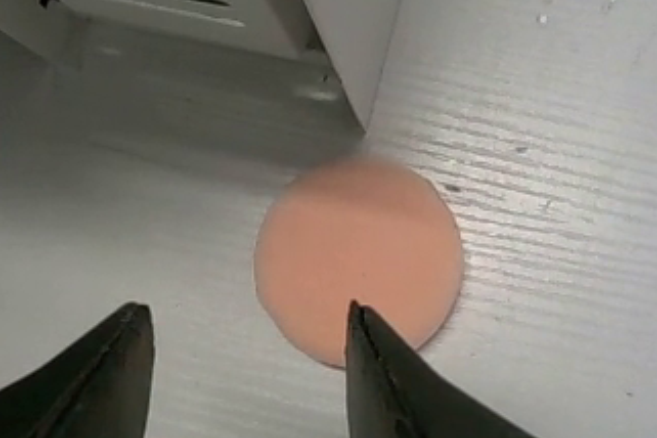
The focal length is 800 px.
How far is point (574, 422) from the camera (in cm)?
21.9
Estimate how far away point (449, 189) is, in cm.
23.5
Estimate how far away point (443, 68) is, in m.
0.238
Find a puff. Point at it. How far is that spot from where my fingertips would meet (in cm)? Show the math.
Where the fingertips would meet: at (247, 324), depth ≈ 14.9 cm
Puff: at (357, 260), depth ≈ 23.2 cm
Ahead = object depth − fingertip depth = 23.2 − 14.9 = 8.3 cm
Right of the fingertips ≈ 2.8 cm
Down from the fingertips ≈ -0.9 cm
Distance = √(ahead² + right² + down²) = √(8.3² + 2.8² + (-0.9)²) = 8.8 cm
